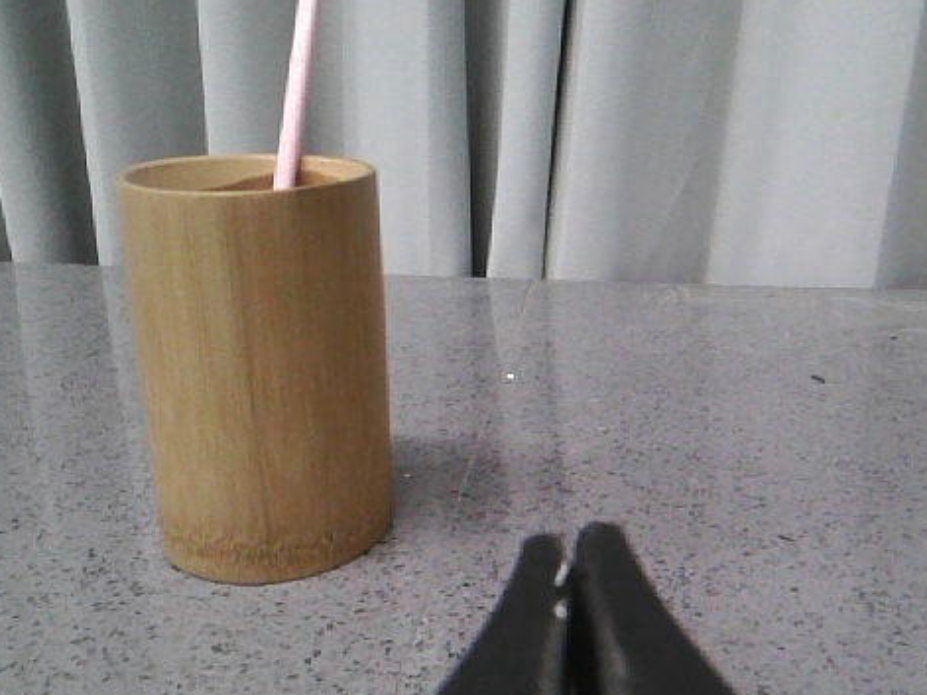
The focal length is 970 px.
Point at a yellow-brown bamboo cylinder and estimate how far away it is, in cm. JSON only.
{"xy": [262, 367], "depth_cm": 29.2}
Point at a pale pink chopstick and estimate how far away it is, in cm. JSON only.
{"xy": [300, 50], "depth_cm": 35.5}
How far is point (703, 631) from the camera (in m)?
0.296
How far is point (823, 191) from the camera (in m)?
0.684
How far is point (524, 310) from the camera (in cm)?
62.1
